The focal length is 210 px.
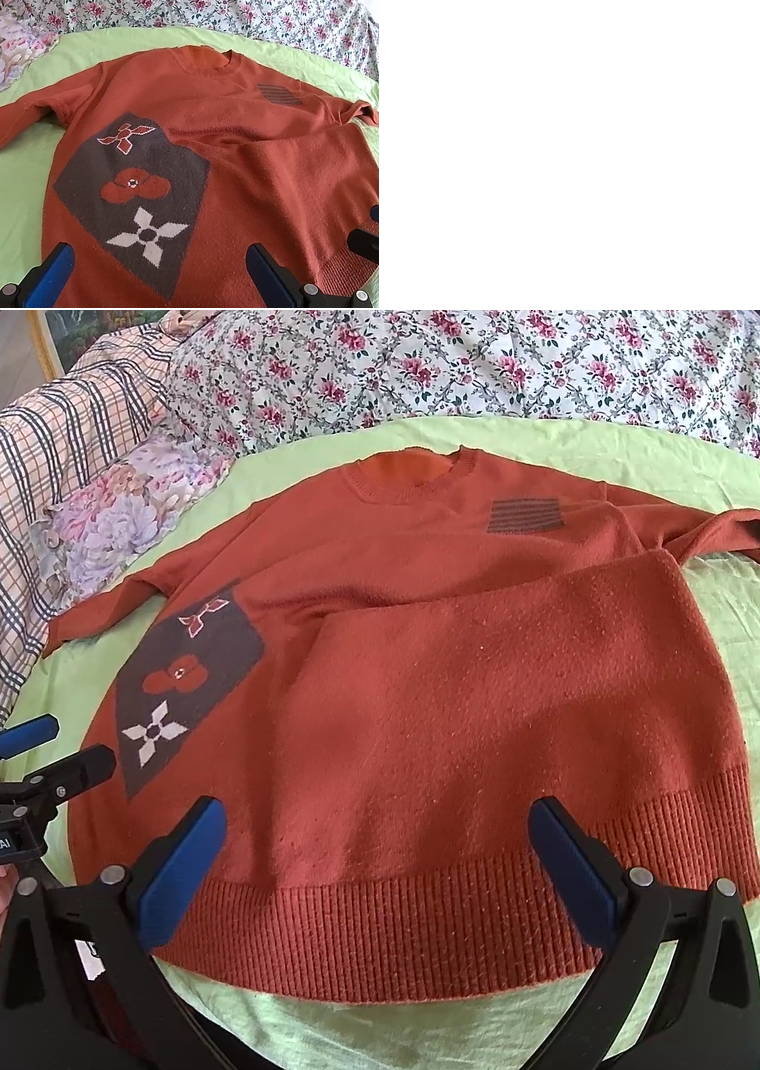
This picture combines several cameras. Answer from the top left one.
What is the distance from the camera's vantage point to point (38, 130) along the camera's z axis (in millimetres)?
257

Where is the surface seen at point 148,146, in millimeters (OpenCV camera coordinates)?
(-47, -10, 242)

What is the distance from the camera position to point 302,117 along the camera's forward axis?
330 millimetres

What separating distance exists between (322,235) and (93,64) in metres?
0.503

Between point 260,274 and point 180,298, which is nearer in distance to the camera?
point 260,274

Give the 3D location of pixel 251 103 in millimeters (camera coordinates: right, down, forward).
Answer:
(98, -80, 317)

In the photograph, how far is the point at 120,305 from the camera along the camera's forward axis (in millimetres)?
123

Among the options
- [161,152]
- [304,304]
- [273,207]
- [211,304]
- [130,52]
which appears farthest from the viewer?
[130,52]

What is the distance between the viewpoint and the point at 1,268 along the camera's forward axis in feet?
0.394

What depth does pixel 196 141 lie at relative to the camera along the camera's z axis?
0.865 feet

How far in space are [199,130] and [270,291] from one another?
21.7 centimetres

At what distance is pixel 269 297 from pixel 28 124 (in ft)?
1.052

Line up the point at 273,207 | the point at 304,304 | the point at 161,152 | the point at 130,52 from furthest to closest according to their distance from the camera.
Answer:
the point at 130,52, the point at 161,152, the point at 273,207, the point at 304,304

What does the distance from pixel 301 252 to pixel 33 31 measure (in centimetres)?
78.5

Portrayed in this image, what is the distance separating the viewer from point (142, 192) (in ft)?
0.658

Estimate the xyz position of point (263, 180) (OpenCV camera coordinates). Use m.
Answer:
(0.081, 0.026, 0.217)

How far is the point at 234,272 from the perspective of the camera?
6.01 inches

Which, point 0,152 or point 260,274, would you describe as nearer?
point 260,274

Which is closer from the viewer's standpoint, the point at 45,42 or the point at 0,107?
the point at 0,107

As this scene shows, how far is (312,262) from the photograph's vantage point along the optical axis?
6.32 inches

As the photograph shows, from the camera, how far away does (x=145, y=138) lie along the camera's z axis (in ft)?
0.811

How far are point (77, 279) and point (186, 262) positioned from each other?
0.093 meters

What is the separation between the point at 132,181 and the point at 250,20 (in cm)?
58.1
